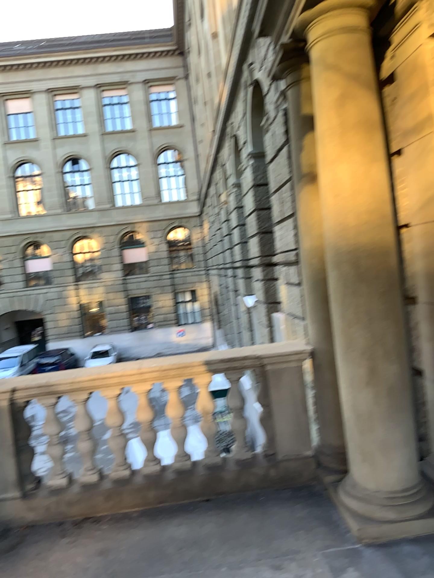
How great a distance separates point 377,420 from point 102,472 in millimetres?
1998

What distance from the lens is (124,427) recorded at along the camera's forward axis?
11.5ft

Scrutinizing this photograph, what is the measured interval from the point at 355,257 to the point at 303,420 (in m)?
1.40

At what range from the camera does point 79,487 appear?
3.46 metres

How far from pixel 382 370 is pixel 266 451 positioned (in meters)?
1.19

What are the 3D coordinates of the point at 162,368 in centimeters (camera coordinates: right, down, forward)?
(-38, 61, 344)

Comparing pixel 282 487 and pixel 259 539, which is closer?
pixel 259 539

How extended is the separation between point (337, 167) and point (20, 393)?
8.47 ft

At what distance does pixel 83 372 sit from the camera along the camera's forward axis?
11.4 feet

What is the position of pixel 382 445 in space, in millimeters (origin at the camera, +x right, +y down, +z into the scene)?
(968, 947, 2797)

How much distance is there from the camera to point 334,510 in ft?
9.94

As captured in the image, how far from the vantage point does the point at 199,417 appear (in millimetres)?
3521

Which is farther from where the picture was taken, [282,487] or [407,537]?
[282,487]

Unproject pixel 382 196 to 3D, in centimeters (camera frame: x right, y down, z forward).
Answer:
(97, -51, 281)

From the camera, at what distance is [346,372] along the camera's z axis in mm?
2838

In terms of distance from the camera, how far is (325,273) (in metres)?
3.11

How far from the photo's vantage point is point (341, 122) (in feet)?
9.05

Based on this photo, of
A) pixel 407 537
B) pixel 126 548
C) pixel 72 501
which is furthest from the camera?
pixel 72 501

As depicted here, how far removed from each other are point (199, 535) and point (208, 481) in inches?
20.1

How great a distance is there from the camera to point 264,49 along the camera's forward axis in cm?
384

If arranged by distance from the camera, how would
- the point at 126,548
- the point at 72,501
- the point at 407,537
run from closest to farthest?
the point at 407,537 → the point at 126,548 → the point at 72,501

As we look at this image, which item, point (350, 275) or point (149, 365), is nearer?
point (350, 275)

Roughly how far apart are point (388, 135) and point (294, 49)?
0.93 meters
